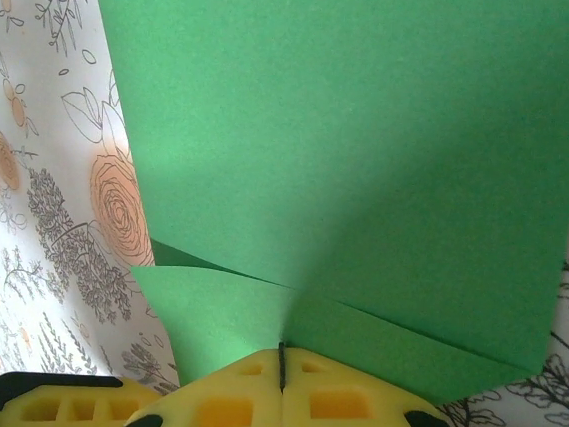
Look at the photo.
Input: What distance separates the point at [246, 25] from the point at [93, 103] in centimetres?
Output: 6.8
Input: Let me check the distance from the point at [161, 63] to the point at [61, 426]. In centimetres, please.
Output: 10.7
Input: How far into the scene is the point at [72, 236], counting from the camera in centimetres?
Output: 15.9
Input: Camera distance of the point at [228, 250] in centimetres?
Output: 9.5
